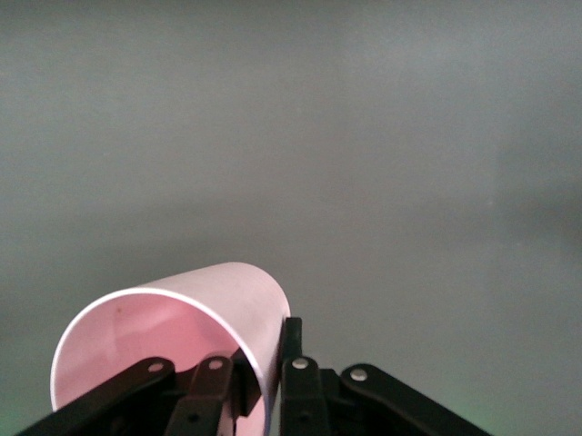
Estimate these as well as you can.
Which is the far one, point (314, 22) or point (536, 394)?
point (536, 394)
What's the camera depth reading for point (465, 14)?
around 436mm
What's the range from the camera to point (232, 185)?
around 507mm
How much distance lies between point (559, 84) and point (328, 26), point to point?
around 316mm
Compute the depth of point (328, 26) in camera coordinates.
around 440mm
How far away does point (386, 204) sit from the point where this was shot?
around 516mm
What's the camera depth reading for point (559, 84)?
around 463mm
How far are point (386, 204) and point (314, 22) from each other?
around 263mm
